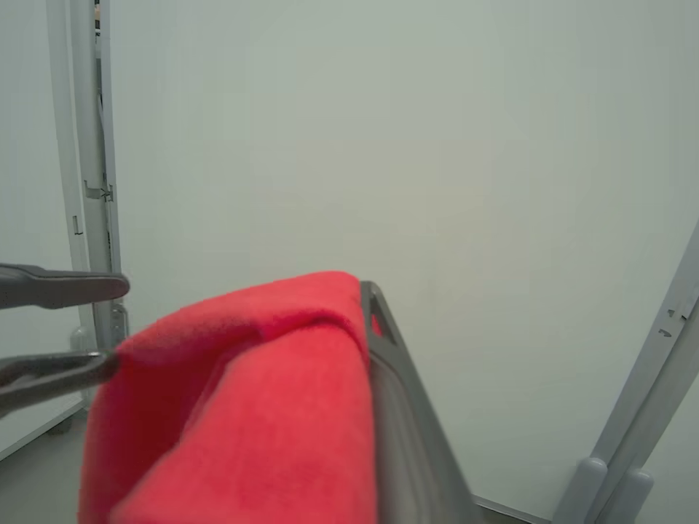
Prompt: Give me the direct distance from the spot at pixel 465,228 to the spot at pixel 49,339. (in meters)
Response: about 0.727m

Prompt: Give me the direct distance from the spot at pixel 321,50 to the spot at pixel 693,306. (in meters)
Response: about 0.644m

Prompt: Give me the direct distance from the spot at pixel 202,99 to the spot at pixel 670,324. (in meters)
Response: about 0.803m

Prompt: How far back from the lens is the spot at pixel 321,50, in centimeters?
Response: about 53.7cm

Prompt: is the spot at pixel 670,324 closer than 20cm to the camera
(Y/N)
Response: N

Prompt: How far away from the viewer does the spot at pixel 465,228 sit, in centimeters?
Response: about 54.3cm

